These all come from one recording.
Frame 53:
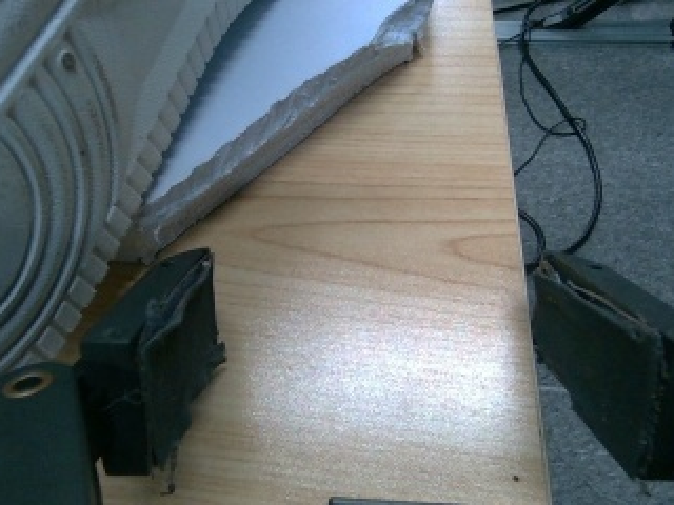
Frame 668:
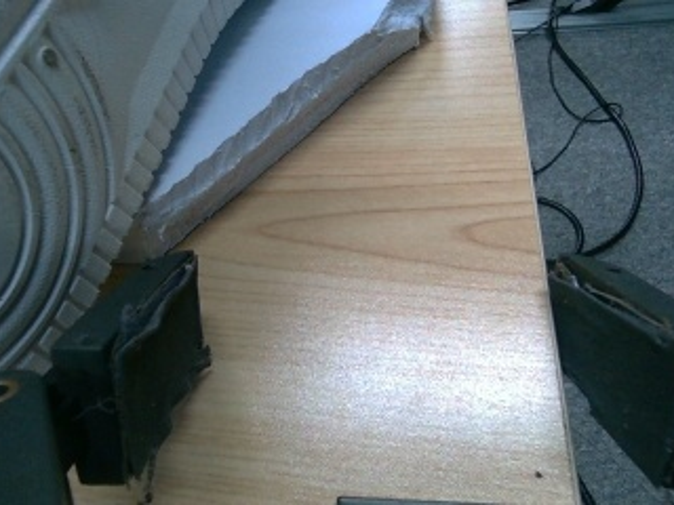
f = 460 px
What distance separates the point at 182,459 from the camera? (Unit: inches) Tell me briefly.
Estimated at 3.6 in.
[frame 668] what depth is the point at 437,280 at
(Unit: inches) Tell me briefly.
That's 4.1 in.
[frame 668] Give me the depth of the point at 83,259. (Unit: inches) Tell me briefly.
The point at 83,259 sits about 3.5 in away.
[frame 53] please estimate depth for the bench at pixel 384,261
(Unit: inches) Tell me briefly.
The bench at pixel 384,261 sits about 4.6 in away.
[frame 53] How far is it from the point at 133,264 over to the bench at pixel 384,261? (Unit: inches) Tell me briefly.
Approximately 2.6 in.
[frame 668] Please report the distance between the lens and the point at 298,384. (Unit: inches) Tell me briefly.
The point at 298,384 sits about 3.8 in away.
